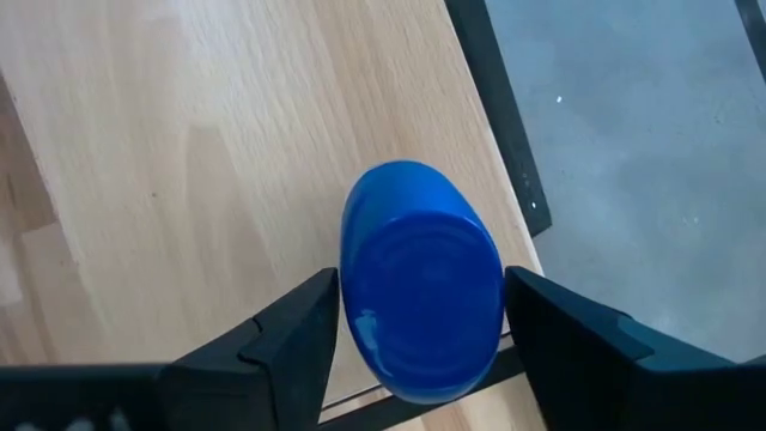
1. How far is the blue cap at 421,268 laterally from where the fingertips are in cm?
Left by 0.3 cm
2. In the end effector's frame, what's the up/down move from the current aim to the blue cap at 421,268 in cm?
Up by 1.4 cm
